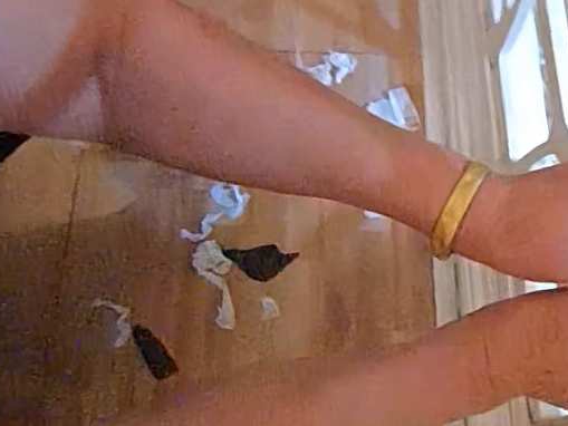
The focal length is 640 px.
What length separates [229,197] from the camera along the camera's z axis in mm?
751

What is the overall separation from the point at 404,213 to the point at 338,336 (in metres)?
0.363

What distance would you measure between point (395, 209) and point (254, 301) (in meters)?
0.387

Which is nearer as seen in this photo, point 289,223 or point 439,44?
point 289,223

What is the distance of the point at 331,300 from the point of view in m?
0.703

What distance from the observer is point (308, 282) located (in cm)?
71.5

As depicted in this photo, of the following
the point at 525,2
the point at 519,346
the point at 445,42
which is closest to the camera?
the point at 519,346

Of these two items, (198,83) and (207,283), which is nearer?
(198,83)

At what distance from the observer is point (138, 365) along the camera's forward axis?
696 millimetres

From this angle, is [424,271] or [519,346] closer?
[519,346]

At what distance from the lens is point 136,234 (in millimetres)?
737

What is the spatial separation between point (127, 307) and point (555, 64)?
54.9cm

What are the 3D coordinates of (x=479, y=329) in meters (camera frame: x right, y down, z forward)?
(0.106, 0.063, 0.341)

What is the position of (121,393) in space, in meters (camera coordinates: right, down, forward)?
(-0.173, 0.192, 0.682)

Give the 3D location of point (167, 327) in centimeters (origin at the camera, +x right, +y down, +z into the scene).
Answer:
(-12.9, 12.8, 71.4)

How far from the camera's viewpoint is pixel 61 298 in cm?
71.0

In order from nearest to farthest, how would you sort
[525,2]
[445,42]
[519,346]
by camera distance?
[519,346]
[525,2]
[445,42]

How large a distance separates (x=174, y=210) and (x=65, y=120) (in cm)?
40.6

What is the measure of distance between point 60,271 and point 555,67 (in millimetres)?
597

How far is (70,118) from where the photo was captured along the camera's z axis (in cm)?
34.4

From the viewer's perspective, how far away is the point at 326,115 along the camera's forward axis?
342mm

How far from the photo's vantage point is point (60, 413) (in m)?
0.667

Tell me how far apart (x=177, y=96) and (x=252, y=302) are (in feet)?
1.361
